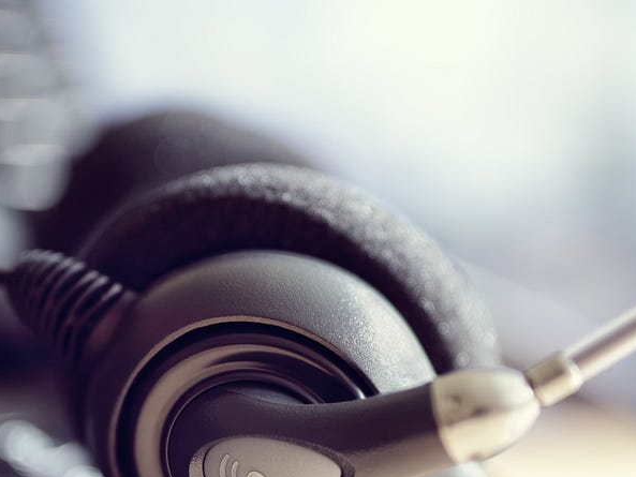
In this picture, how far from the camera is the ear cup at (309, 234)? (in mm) From where the picture was taken, the ear cup at (309, 234) is about 211 mm away.
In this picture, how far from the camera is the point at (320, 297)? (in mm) From where the picture was taken, the point at (320, 297) is about 198 mm away.
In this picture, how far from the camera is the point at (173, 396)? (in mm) From where the picture was taken, the point at (173, 396) is about 202 mm away.
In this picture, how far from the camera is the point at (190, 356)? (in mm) From where the picture was taken, the point at (190, 356) is about 200 mm away.
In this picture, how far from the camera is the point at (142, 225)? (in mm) From where the picture was taken, the point at (142, 225) is about 215 mm away.
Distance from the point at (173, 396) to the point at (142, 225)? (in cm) The segment joining the point at (142, 225) and the point at (173, 396) has a length of 3 cm.
